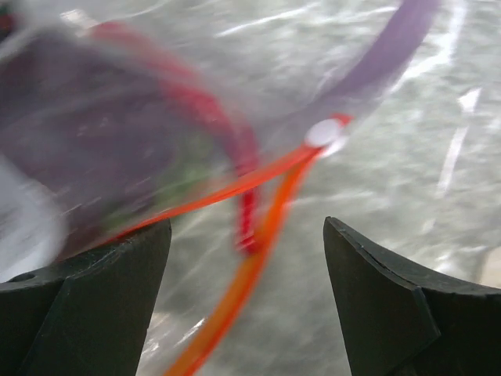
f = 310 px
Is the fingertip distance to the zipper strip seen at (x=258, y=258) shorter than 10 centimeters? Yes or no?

yes

